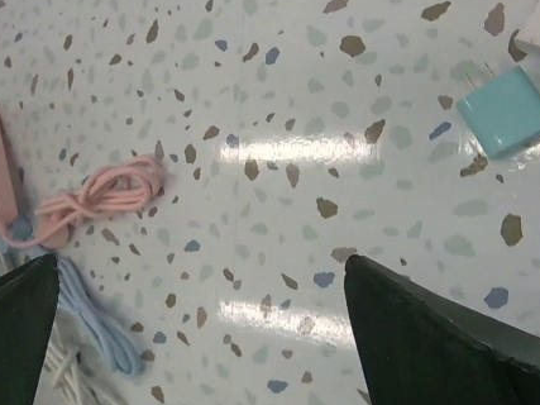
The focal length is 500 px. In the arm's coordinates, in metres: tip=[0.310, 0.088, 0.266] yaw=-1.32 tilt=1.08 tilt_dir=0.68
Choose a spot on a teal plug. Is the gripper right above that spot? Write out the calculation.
Teal plug: at (505, 109)
Spot straight below the gripper: (425, 243)
Gap right in the image ≈ 0.055 m
Gap up in the image ≈ 0.083 m
Image right, in the arm's axes = (cos(yaw), sin(yaw)) = (cos(-1.32), sin(-1.32)) = (0.248, -0.969)
Image up, in the arm's axes = (-sin(yaw), cos(yaw)) = (0.969, 0.248)
Move = gap right · image right + gap up · image up = 0.055 · (0.248, -0.969) + 0.083 · (0.969, 0.248) = (0.094, -0.033) m
New position = tip + move = (0.310, 0.088) + (0.094, -0.033) = (0.404, 0.055) m
Length of the move = √(0.094² + (-0.033)²) = 0.100 m
Lined up (within 0.02 m)? 0.100 ≥ 0.02, so no
